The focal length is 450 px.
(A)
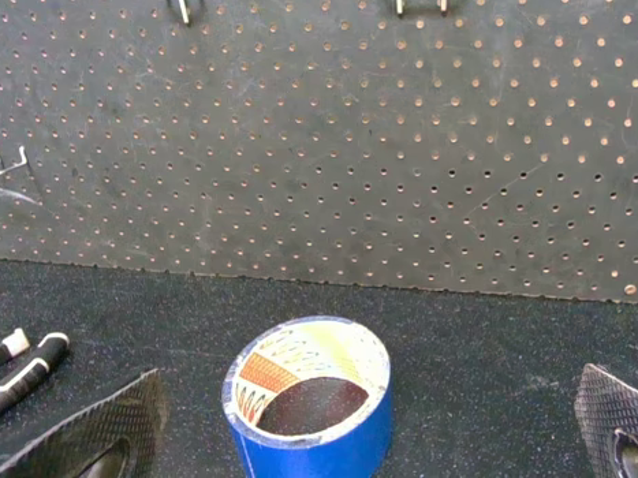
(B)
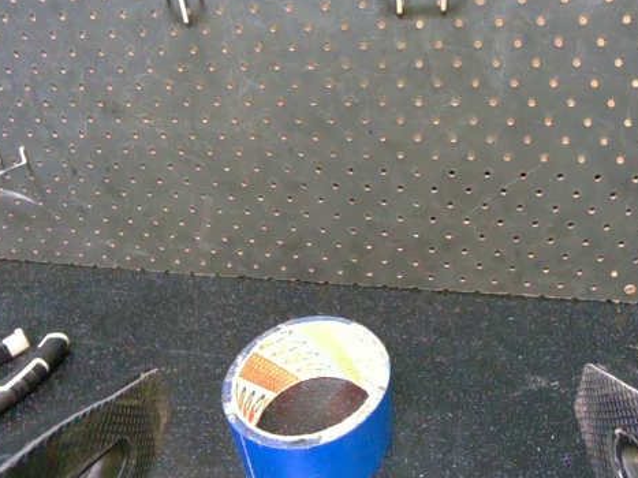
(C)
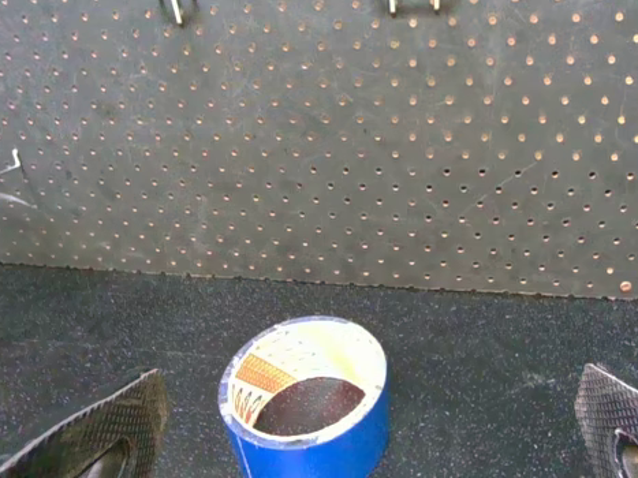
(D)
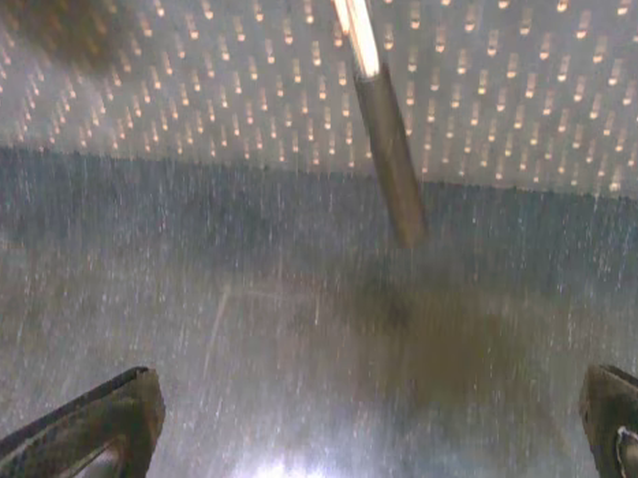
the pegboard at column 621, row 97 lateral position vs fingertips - 5 inches right
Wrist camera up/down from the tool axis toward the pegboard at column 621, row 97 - Up
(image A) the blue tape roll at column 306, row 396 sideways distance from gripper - 2 inches left
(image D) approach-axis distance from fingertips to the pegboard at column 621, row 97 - 7 inches
